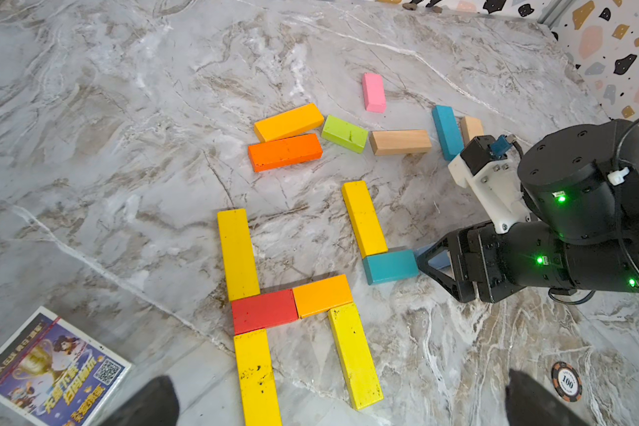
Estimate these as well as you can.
Which side of the fingers is the yellow bar seen at (x=255, y=370) on, and how far over? Round it.

0.08 m to the left

Estimate the distance from the fingertips to the teal block seen at (x=386, y=267). Round it.

0.29 m

how far forward must the claw go to be level with the yellow bar seen at (x=255, y=370)
Round it.

0.14 m

